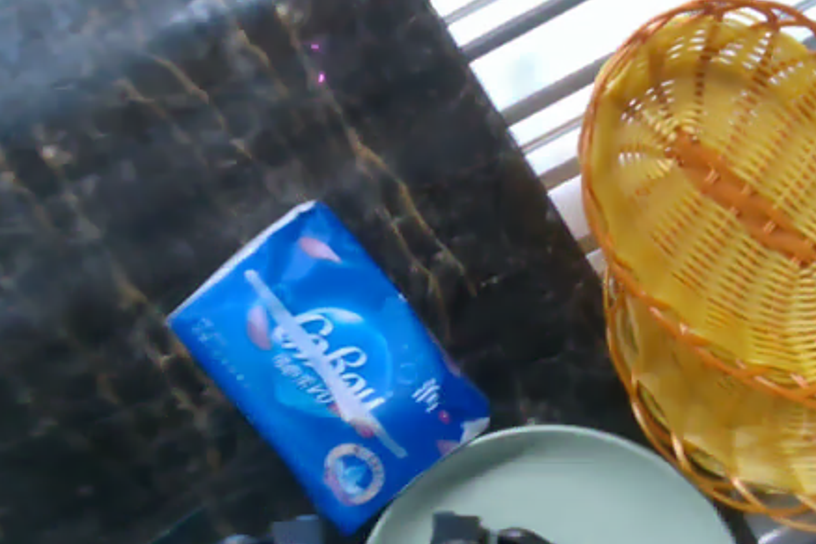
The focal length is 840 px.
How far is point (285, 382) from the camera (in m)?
0.408
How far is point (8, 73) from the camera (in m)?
0.457
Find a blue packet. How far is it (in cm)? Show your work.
Pixel: (300, 330)
Opposite edges: (238, 254), (418, 472)
Size in pixels = √((418 - 238)² + (472 - 254)²) = 283 px
Real size ≈ 13.8 cm
Distance from the camera = focal length × real size / size in pixels = 840 × 13.8 / 283 = 41.0 cm
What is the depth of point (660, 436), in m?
0.427
